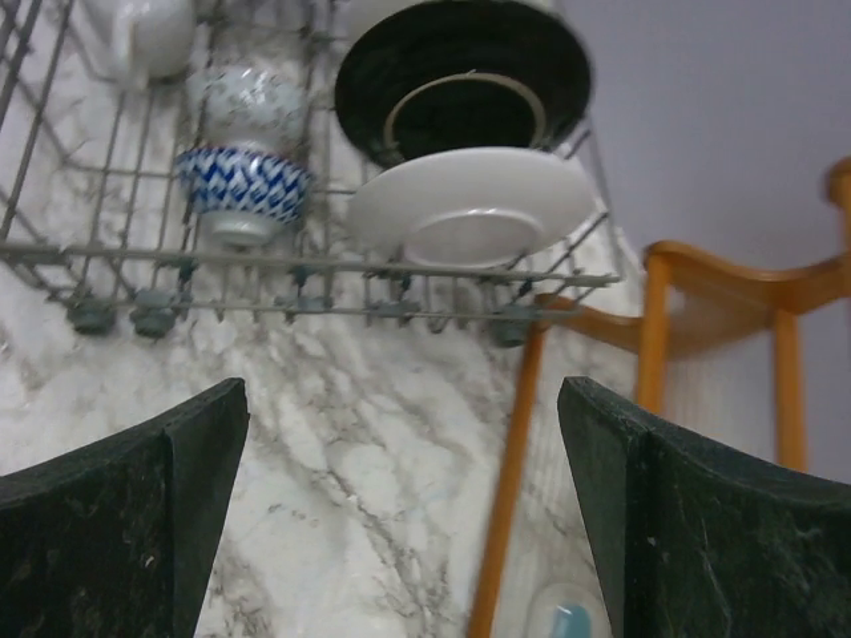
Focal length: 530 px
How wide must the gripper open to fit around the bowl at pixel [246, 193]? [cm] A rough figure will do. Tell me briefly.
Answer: About 9 centimeters.
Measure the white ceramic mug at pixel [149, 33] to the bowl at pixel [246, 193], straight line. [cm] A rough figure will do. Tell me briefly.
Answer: Approximately 20 centimeters.
